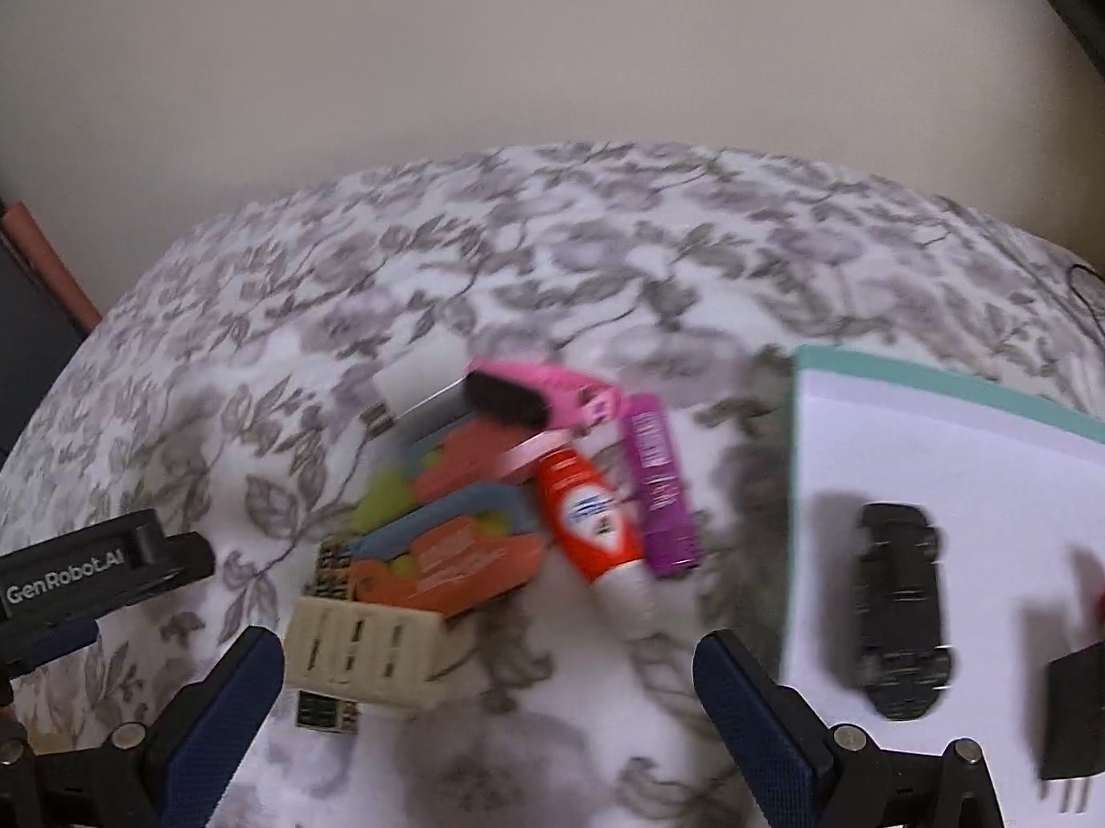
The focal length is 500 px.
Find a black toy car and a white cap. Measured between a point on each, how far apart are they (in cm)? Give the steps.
Black toy car: pixel (897, 545), depth ≈ 12.2 cm
White cap: pixel (625, 592), depth ≈ 15.9 cm
Offset in the image plane ≈ 9.2 cm
Depth offset = 15.9 - 12.2 = 3.7 cm
Distance = sqrt(offset in the image plane^2 + depth offset^2) = sqrt(9.2^2 + 3.7^2) = 9.9 cm
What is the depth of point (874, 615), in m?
0.117
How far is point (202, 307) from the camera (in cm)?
42.5
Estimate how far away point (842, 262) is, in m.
0.226
